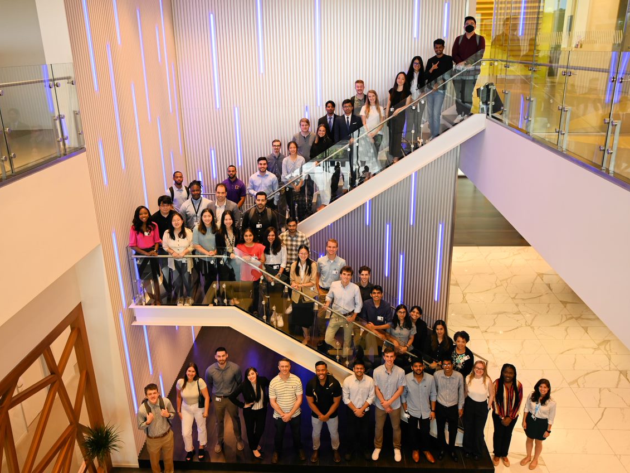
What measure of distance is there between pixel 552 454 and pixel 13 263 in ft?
24.8

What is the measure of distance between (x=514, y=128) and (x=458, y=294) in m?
6.88

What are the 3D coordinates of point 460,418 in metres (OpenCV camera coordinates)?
(2.10, 2.61, 7.62)

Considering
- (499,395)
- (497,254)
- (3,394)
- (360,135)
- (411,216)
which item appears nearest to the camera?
(3,394)

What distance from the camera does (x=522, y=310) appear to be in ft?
39.8

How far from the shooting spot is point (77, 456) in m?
7.07

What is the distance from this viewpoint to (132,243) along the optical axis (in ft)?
24.1

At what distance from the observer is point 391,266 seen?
37.7ft

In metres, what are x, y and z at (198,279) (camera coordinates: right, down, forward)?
(-1.69, 0.62, 7.56)

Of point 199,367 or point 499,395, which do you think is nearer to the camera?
point 499,395

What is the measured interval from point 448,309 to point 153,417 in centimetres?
730

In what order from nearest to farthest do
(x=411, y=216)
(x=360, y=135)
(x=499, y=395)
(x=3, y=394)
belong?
(x=3, y=394)
(x=499, y=395)
(x=360, y=135)
(x=411, y=216)

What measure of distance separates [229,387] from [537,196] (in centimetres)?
479

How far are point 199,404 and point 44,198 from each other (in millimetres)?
3665

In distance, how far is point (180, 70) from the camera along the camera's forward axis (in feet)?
35.2

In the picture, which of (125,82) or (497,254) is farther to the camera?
(497,254)

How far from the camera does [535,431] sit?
7184 millimetres

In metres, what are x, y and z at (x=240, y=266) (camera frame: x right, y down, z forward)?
(-1.06, 0.42, 7.48)

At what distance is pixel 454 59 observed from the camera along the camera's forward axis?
9.45 meters

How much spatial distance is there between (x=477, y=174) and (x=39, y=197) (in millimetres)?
6583

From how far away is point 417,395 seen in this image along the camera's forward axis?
288 inches

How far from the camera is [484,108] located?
8.27 m
